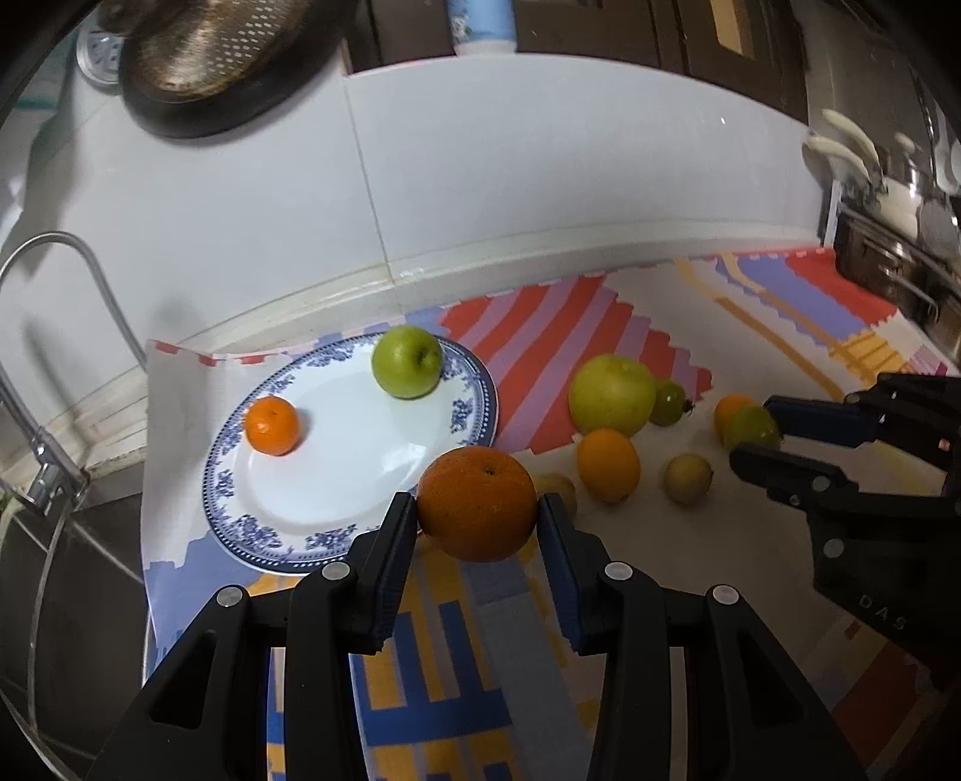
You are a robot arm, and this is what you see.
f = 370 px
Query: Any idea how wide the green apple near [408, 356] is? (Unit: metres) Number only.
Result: 0.048
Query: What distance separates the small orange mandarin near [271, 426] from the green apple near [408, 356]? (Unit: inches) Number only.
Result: 4.1
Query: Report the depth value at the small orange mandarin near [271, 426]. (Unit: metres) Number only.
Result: 0.216
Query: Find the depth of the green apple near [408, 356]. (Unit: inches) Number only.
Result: 9.3
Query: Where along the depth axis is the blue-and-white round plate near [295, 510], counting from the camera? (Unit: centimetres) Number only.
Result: 19.8
